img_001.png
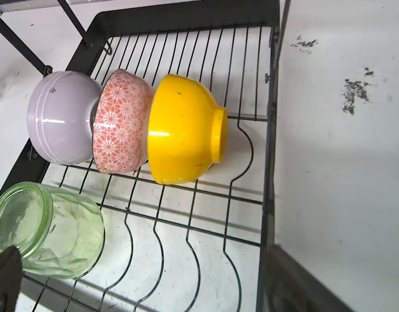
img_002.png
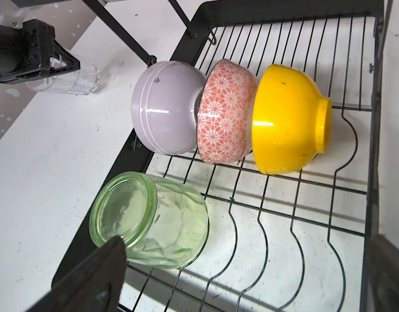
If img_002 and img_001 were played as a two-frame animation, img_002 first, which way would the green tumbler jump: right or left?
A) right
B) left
B
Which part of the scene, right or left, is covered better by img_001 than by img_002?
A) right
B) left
A
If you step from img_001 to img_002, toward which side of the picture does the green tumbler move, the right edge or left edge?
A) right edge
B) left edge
A
